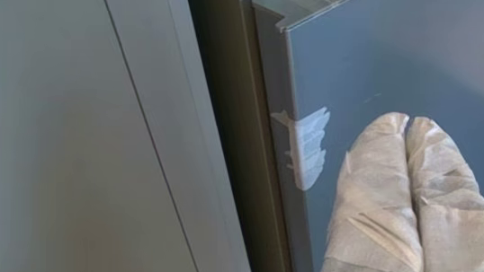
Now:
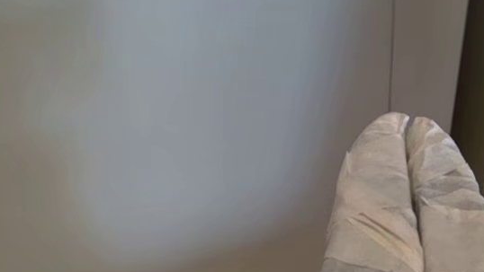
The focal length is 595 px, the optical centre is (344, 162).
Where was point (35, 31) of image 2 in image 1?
out of view
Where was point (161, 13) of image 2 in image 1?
out of view
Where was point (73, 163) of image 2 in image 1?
out of view
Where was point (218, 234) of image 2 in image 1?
out of view
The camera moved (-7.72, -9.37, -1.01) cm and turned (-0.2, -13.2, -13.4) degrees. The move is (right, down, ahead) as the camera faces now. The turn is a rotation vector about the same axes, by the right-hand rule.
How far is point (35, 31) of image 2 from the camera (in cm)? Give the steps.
Same point in image 1: out of view, so can't triangulate
Depth by eye ≈ 31.6 cm
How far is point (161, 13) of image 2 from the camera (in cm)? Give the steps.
Same point in image 1: out of view, so can't triangulate
Depth by eye ≈ 34.1 cm
